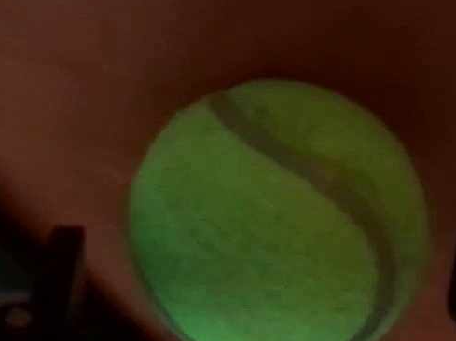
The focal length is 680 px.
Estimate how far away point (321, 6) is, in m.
0.142
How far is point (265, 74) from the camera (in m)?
0.150
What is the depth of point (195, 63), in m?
0.150
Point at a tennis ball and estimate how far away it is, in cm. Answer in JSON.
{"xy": [278, 222], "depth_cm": 12.1}
